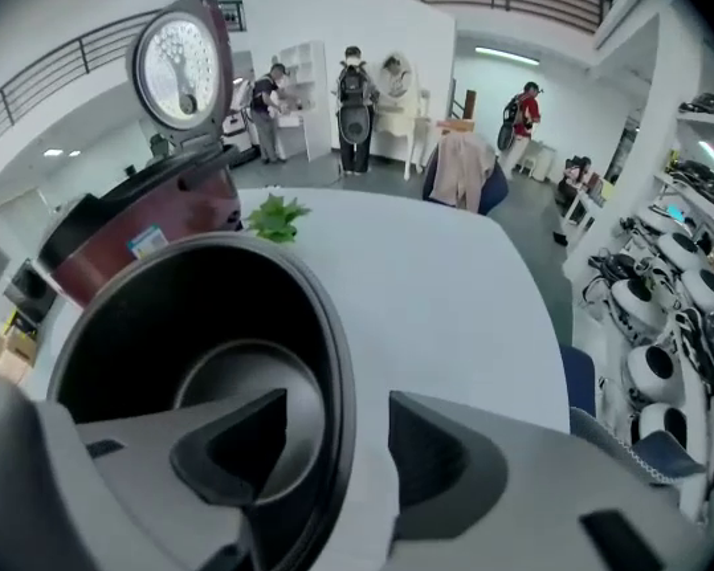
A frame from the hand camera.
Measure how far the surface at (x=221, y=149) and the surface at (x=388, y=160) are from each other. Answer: Around 129.5 in, point to point.
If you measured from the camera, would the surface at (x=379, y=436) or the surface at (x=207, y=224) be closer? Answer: Looks like the surface at (x=379, y=436).
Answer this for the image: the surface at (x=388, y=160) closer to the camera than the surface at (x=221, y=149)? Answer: No
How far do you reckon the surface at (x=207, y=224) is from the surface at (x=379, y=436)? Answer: Just about 14.3 in.
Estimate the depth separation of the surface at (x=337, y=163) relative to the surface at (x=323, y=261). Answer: 101.2 in behind.
